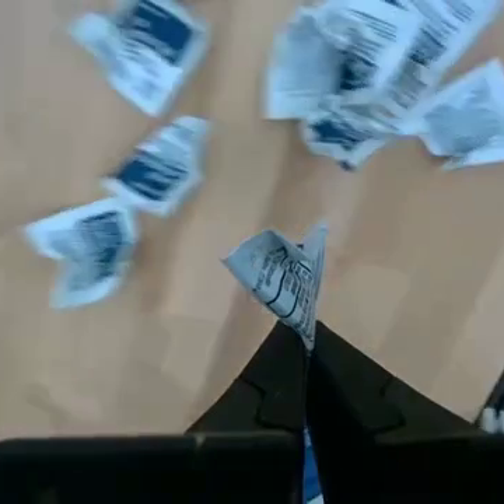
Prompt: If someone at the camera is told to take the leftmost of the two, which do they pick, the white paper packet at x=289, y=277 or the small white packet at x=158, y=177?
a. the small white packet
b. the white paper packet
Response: a

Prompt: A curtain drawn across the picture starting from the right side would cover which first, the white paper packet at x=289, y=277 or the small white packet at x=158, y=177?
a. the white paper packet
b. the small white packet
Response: a

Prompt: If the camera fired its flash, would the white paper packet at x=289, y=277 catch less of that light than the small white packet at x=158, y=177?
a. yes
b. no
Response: b

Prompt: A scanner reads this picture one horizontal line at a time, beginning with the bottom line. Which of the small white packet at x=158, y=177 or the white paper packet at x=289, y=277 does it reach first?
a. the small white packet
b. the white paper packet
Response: b

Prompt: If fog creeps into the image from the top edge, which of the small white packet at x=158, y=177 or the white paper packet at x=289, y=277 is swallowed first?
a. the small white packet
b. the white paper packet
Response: a

